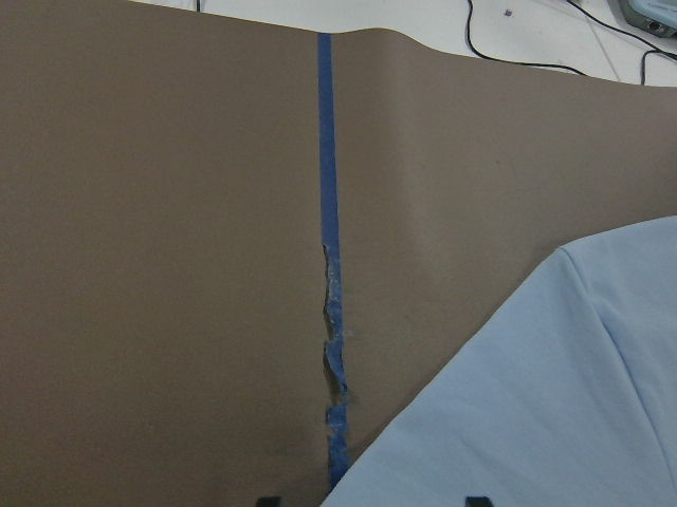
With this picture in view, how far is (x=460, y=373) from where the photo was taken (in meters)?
0.25

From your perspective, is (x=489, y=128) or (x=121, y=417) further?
(x=489, y=128)

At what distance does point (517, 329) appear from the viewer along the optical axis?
0.893 ft

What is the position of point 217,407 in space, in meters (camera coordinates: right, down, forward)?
(-0.054, 0.067, 0.219)

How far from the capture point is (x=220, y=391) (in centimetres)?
22.3

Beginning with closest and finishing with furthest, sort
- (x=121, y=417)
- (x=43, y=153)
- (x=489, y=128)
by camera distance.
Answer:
(x=121, y=417), (x=43, y=153), (x=489, y=128)

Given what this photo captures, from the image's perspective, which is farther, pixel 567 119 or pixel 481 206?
pixel 567 119

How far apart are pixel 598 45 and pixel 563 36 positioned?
0.05m

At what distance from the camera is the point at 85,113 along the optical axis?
0.960 ft

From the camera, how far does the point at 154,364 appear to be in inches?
8.80

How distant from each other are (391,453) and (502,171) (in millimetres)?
208

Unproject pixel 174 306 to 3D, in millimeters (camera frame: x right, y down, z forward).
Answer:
(-80, 25, 240)

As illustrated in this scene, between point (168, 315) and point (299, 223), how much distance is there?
8.8 centimetres

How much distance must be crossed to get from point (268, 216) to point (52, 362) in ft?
0.42

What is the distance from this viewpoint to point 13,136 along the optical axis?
0.27m

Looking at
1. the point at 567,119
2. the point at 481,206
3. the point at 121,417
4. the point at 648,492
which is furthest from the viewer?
the point at 567,119

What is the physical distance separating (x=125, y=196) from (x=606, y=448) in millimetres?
282

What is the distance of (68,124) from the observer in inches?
11.26

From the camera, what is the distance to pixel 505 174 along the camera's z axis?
13.29 inches

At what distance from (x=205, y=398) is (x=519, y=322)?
171 millimetres

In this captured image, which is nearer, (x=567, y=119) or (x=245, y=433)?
(x=245, y=433)

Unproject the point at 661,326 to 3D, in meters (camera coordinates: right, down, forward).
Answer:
(0.194, 0.042, 0.294)

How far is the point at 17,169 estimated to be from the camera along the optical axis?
0.26 m
